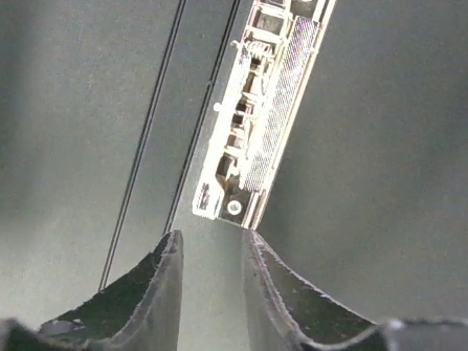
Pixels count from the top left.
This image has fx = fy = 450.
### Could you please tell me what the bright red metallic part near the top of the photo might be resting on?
It's silvery-white, not red, and rests on a grey surface.

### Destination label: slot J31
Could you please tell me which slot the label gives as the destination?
Slot J31

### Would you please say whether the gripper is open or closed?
It is open.

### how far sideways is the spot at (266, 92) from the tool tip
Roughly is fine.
Something like 2 cm right.

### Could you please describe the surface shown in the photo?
It is a plain, dark grey surface with two thin dark lines running across it.

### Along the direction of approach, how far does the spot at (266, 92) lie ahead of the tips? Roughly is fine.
6 cm forward.

